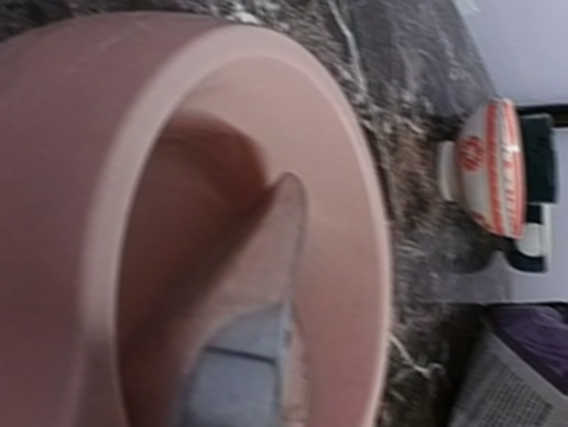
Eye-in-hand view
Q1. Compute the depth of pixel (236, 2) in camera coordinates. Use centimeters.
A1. 21.6 centimetres

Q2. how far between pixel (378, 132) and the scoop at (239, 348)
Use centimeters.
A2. 26.6 centimetres

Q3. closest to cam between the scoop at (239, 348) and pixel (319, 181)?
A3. the scoop at (239, 348)

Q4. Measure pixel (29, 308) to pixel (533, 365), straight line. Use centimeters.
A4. 40.9 centimetres

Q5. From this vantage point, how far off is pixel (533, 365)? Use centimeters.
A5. 40.2 centimetres

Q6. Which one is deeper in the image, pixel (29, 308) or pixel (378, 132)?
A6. pixel (378, 132)

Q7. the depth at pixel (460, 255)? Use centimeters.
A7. 50.6 centimetres

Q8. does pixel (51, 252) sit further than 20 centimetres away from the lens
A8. no

